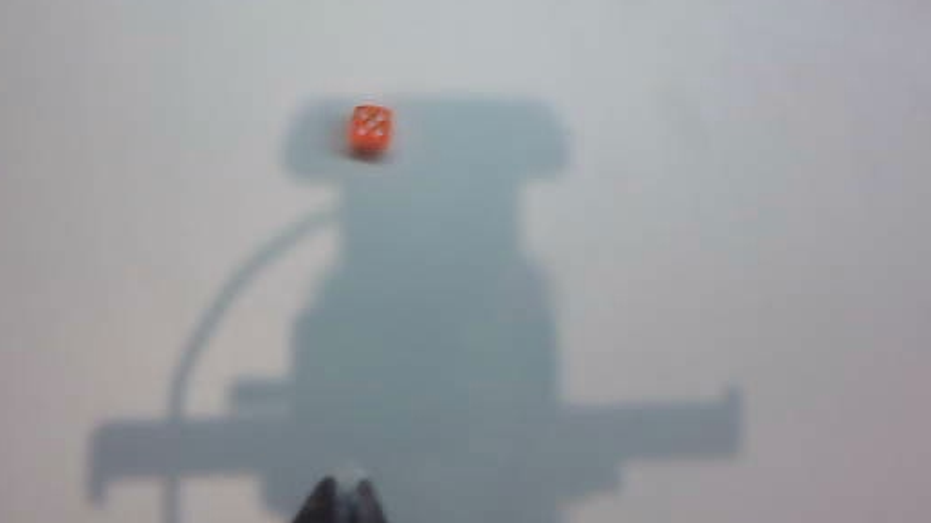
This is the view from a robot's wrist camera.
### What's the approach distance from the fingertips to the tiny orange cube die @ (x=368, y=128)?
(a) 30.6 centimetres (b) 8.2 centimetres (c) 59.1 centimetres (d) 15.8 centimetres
d

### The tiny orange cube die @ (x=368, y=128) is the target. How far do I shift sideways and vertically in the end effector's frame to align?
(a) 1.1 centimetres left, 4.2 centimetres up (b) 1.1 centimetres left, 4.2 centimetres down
b

